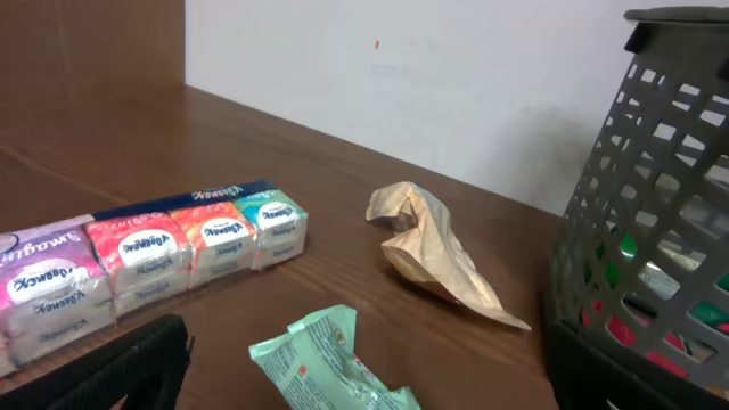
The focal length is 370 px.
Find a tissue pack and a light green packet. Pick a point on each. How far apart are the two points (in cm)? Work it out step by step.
Tissue pack: at (219, 231), depth: about 29.5 cm
Light green packet: at (308, 360), depth: about 23.5 cm
Difference across the image: about 11.2 cm
Depth difference = 29.5 - 23.5 = 6.0 cm
Total distance = sqrt(difference across the image^2 + depth difference^2) = sqrt(11.2^2 + 6.0^2) = 12.7 cm
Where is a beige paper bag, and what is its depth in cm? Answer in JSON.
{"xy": [426, 254], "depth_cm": 34.3}
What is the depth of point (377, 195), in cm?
44.9
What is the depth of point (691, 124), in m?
0.207
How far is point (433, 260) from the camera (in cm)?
34.5
